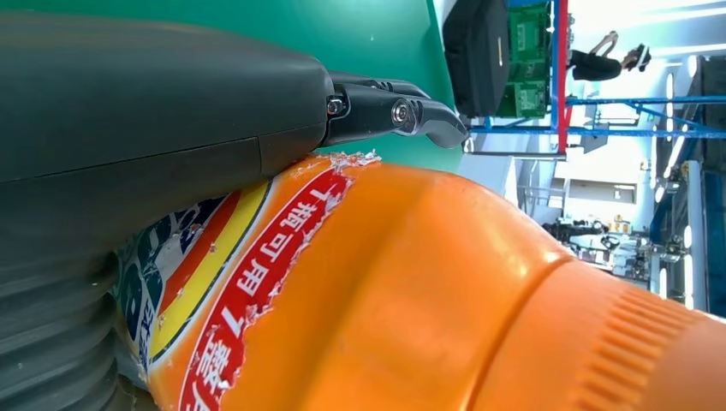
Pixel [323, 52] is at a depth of 0.51 metres.
